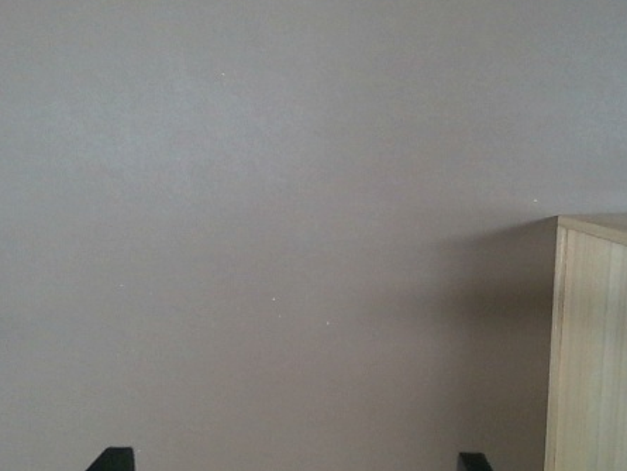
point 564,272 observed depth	564 millimeters.
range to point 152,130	600 millimeters.
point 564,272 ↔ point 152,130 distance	463 millimeters.
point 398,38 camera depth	572 millimeters.
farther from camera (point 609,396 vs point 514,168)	Point 514,168.
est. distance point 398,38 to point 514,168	182 millimeters.
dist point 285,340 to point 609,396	333 millimeters.
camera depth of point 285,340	617 millimeters.
